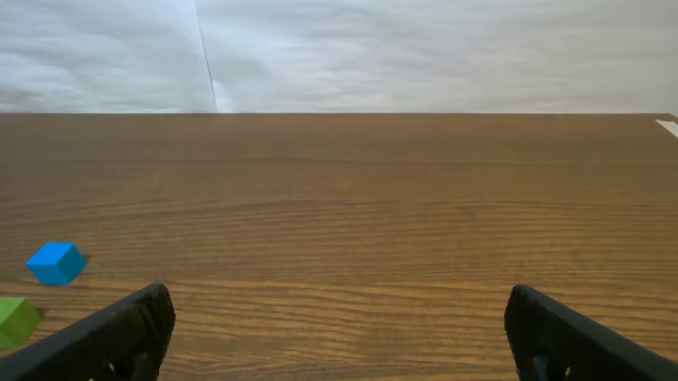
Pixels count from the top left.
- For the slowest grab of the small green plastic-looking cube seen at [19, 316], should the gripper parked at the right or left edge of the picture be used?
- right
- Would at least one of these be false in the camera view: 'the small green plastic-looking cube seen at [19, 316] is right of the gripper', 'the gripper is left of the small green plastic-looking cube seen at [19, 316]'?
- yes
